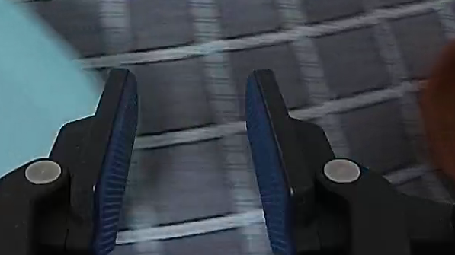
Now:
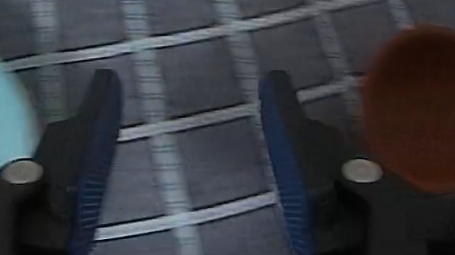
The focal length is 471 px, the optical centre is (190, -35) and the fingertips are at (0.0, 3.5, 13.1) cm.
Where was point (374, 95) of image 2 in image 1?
[432, 100]
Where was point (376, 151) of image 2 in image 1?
[434, 152]
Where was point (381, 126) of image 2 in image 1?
[439, 129]
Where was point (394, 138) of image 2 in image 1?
[450, 140]
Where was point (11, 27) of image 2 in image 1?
[79, 27]
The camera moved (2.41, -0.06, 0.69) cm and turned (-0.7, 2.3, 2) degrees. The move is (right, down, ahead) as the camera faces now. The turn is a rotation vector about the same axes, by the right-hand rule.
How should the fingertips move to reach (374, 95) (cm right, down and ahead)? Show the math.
Same point in image 1: (432, 100)
Lens distortion: too large to triangulate
Depth by eye ≈ 17.3 cm
Right of the camera ≈ 7.3 cm
Down from the camera ≈ 5.2 cm
Offset = (right, down, depth) − fingertips = (7.3, 5.2, 17.3) − (0.0, 3.5, 13.1) = (7.3, 1.7, 4.2) cm
Between the fingers? no
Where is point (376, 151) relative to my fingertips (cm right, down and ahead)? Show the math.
Same point in image 1: (434, 152)
Lens distortion: too large to triangulate
Depth by eye ≈ 15.7 cm
Right of the camera ≈ 7.0 cm
Down from the camera ≈ 7.0 cm
Offset = (right, down, depth) − fingertips = (7.0, 7.0, 15.7) − (0.0, 3.5, 13.1) = (7.0, 3.5, 2.6) cm
Between the fingers? no
